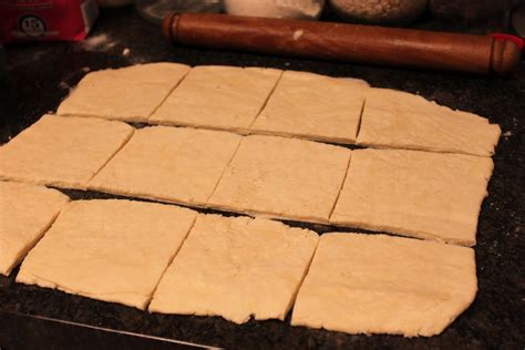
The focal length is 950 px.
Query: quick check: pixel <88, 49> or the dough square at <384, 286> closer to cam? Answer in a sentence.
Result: Out of pixel <88, 49> and the dough square at <384, 286>, closest to the camera is the dough square at <384, 286>.
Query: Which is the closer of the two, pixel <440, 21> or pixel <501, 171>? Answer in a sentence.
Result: Looking at pixel <440, 21> and pixel <501, 171>, what sits nearer the lens is pixel <501, 171>.
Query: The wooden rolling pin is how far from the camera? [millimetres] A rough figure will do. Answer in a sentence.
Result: The depth at the wooden rolling pin is 1016 mm.
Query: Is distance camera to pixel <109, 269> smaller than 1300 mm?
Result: yes
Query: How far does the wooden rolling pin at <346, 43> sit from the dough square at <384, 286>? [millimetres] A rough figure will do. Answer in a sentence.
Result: The 3D distance between the dough square at <384, 286> and the wooden rolling pin at <346, 43> comes to 336 mm.
